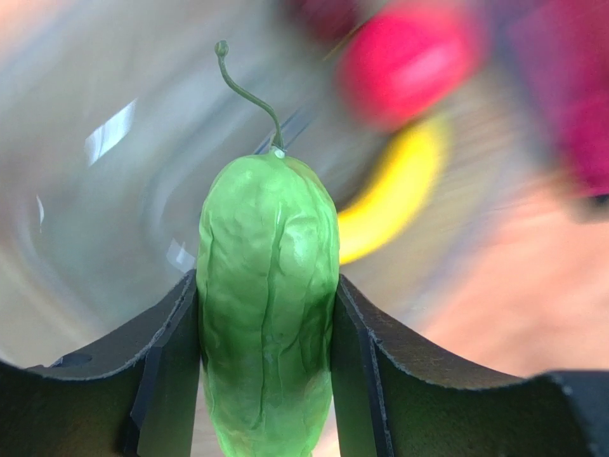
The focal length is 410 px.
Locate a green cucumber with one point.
<267, 247>

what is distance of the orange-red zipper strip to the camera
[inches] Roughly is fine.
I can't find the orange-red zipper strip in this picture.

